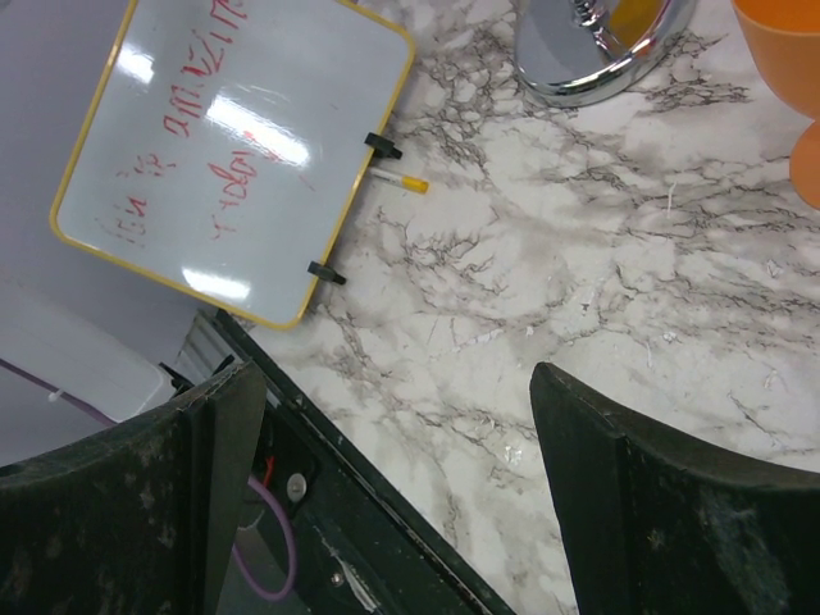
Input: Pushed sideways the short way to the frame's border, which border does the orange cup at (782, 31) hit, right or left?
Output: Right
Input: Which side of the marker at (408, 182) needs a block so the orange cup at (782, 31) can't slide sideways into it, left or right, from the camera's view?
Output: Right
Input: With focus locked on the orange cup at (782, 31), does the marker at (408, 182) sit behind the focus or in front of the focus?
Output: Behind the focus
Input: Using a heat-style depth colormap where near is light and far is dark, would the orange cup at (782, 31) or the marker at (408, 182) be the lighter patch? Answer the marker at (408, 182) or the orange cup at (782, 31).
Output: The orange cup
